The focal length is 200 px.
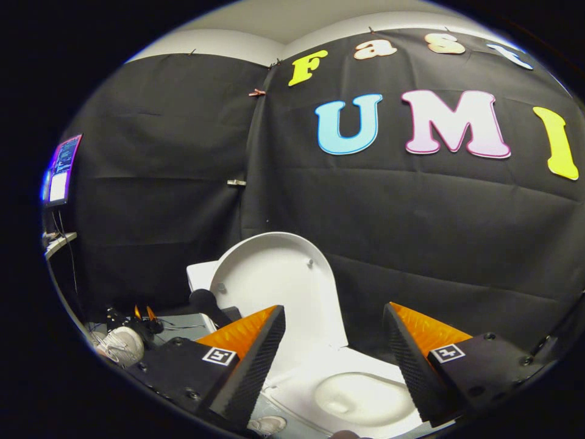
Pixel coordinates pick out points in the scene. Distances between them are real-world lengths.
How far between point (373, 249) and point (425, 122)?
565 millimetres

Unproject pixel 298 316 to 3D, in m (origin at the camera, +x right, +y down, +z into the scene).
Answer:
(0.005, 0.268, 0.436)

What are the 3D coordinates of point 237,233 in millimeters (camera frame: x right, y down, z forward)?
(-357, 97, 1262)

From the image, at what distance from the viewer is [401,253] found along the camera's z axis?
0.573 m

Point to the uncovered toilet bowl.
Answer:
[361, 396]

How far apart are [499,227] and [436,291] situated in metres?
0.311

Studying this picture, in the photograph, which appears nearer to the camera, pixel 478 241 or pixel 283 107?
pixel 478 241

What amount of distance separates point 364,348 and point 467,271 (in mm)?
577

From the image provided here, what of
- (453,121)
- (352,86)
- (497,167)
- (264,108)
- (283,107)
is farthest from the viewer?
(264,108)

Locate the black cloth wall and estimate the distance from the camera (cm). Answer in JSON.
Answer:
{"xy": [428, 244], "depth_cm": 50.5}

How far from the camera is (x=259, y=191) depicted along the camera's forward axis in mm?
1206

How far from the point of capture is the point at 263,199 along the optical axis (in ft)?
3.897

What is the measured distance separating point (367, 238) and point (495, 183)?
0.494 m

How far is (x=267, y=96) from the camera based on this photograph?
1266mm

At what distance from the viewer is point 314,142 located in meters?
0.884

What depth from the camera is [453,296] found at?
421 mm

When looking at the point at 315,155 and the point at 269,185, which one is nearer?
the point at 315,155

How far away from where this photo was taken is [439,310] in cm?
45.1

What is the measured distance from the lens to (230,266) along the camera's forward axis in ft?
1.130
